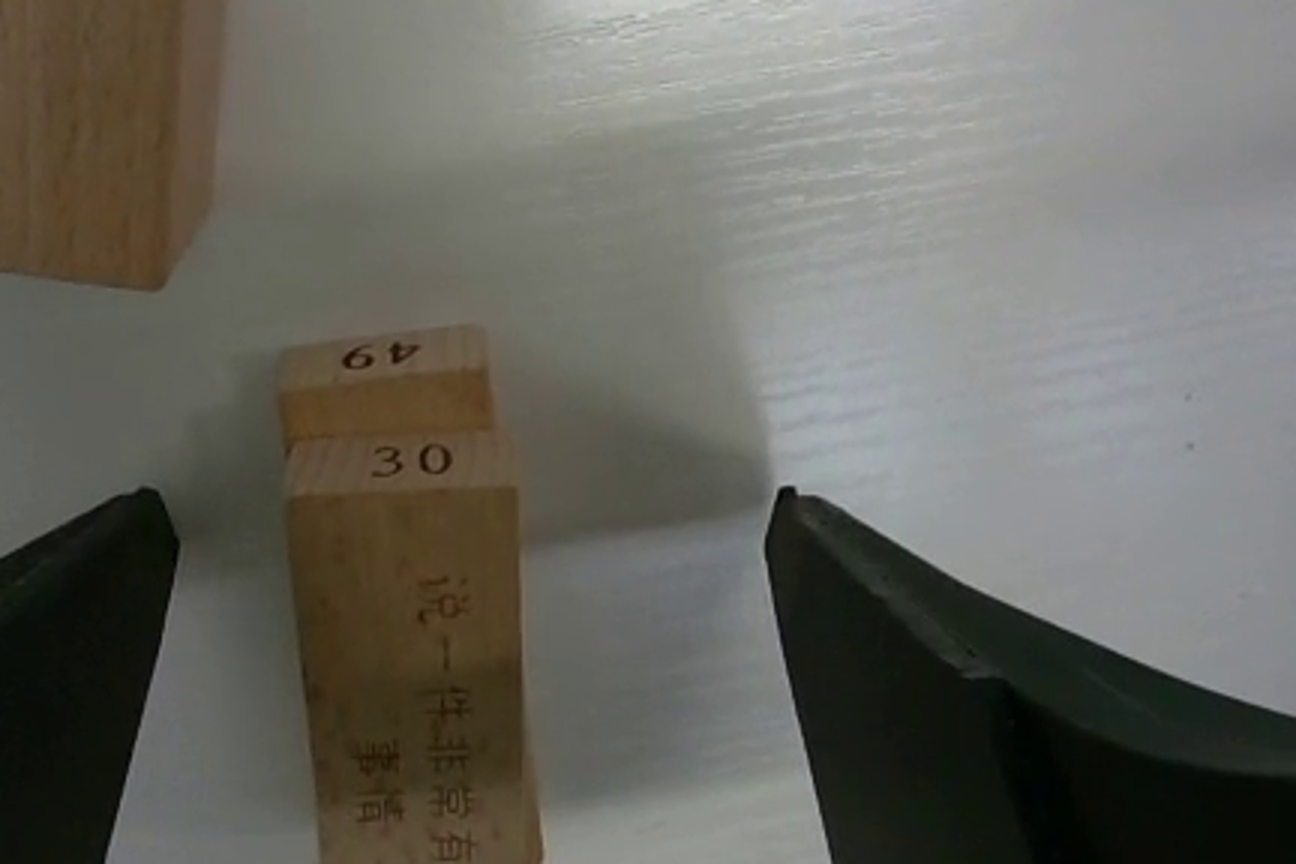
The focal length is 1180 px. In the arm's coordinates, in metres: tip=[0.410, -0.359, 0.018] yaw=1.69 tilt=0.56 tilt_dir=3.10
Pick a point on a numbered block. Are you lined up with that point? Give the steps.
Numbered block: at (406, 550)
Going straight down, the gripper lands at: (461, 516)
Error right in the image ~ -0.007 m
Error up in the image ~ 0.007 m (as if seen from straight overhead; perspective puts the point's pixel below the landing spot)
Image right, in the arm's axes = (cos(yaw), sin(yaw)) = (cos(1.69), sin(1.69)) = (-0.119, 0.993)
Image up, in the arm's axes = (-sin(yaw), cos(yaw)) = (-0.993, -0.119)
Move = error right * image right + error up * image up = -0.007 * (-0.119, 0.993) + 0.007 * (-0.993, -0.119) = (-0.006, -0.008) m
Goal = tip + move = (0.410, -0.359) + (-0.006, -0.008) = (0.404, -0.367) m
Length of the move = sqrt((-0.006)**2 + (-0.008)**2) = 0.010 m
Lined up (within 0.02 m)? 0.010 < 0.02, so yes
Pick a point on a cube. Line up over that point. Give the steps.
Cube: at (28, 76)
Going straight down, the gripper lands at: (461, 516)
Error right in the image ~ -0.038 m
Error up in the image ~ 0.057 m
Image right, in the arm's axes = (cos(yaw), sin(yaw)) = (cos(1.69), sin(1.69)) = (-0.119, 0.993)
Image up, in the arm's axes = (-sin(yaw), cos(yaw)) = (-0.993, -0.119)
Move = error right * image right + error up * image up = -0.038 * (-0.119, 0.993) + 0.057 * (-0.993, -0.119) = (-0.052, -0.045) m
Goal = tip + move = (0.410, -0.359) + (-0.052, -0.045) = (0.358, -0.404) m
Length of the move = sqrt((-0.052)**2 + (-0.045)**2) = 0.069 m
Already lined up (within 0.02 m)? 0.069 >= 0.02, so no
